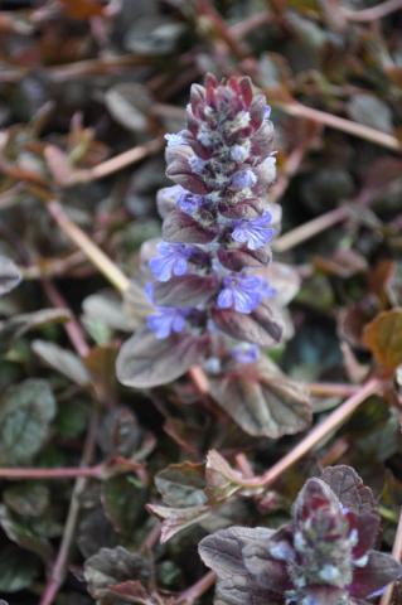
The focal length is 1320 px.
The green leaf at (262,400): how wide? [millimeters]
About 18 millimeters.
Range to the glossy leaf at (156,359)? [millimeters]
About 323 millimeters.
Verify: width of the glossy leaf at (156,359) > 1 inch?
Nope.
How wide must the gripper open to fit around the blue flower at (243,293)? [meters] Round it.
About 0.01 meters.
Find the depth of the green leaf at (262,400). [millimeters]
About 325 millimeters.
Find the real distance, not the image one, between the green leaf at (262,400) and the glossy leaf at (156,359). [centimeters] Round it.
About 3 centimeters.
